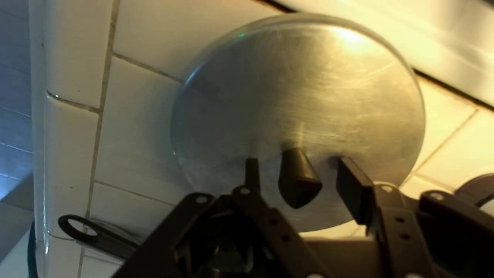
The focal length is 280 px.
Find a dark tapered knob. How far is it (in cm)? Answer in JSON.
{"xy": [299, 182], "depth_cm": 13.9}
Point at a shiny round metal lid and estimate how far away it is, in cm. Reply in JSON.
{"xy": [301, 82], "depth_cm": 14.2}
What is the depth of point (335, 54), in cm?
13.6
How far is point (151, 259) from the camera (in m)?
0.085
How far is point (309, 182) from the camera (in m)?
0.139
